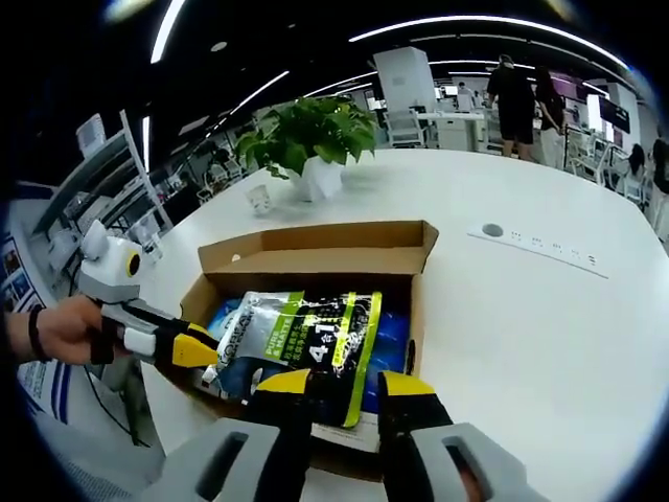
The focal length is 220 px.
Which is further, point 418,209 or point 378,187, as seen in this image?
point 378,187

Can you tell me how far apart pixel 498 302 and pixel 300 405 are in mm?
256

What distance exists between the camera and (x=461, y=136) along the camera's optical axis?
7.027ft

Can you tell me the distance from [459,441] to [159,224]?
8.096 feet

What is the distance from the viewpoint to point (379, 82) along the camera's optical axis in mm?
3751

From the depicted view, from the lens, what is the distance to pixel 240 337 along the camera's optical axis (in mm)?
194

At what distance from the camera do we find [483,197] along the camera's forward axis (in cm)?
41.2

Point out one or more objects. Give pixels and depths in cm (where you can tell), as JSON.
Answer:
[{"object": "socket strip", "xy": [538, 251]}, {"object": "box", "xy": [314, 243], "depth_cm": 36.6}, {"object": "small paper cup", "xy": [258, 199], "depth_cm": 61.3}, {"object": "white table", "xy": [523, 345], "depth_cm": 17.0}, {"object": "potted plant", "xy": [308, 136], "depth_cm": 44.7}]

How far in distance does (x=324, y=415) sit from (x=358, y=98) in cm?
607.3

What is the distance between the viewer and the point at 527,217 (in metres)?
0.322

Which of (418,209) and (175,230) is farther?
(175,230)

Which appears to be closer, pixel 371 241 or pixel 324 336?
pixel 324 336

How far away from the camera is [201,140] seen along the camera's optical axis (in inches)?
164.82

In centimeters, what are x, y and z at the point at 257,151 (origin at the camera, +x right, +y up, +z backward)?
(-21.9, 29.7, -47.3)

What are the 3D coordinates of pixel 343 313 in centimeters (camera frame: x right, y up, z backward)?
(-0.1, -3.8, -18.5)

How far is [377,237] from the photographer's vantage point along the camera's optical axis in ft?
1.072

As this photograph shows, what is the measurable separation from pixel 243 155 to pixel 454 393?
0.631 m

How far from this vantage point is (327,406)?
130mm
